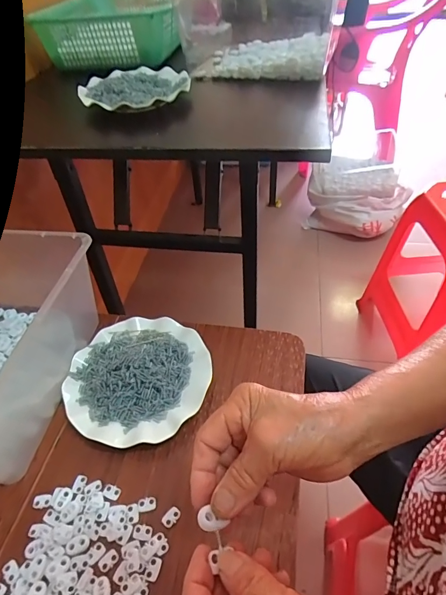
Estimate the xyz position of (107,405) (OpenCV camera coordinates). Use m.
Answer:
(-0.140, 0.131, 0.462)

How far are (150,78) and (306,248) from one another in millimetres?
1359

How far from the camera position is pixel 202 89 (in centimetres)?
71.4

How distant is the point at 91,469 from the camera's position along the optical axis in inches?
16.98

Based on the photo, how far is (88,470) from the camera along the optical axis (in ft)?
1.414

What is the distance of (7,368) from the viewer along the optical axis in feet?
1.744

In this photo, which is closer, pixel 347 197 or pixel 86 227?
pixel 86 227

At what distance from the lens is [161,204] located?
5.391ft

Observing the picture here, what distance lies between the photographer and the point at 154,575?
0.356 meters

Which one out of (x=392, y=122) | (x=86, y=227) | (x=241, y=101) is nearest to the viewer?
(x=241, y=101)

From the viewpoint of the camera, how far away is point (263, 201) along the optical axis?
1.766 metres

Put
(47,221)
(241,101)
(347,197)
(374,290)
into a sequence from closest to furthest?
(241,101) → (47,221) → (374,290) → (347,197)

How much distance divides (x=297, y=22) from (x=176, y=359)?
3.015 ft

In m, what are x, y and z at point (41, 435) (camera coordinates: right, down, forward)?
(-0.221, 0.168, 0.463)

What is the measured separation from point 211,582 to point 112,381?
28.9 cm

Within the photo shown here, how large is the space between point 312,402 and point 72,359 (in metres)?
0.380

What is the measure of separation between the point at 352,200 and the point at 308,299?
754mm

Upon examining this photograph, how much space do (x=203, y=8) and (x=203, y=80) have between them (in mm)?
646

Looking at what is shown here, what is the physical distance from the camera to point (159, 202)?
1.631m

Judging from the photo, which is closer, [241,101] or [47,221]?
[241,101]

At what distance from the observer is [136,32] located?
29.89 inches

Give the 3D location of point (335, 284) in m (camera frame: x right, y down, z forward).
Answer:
(0.470, -0.053, 1.583)
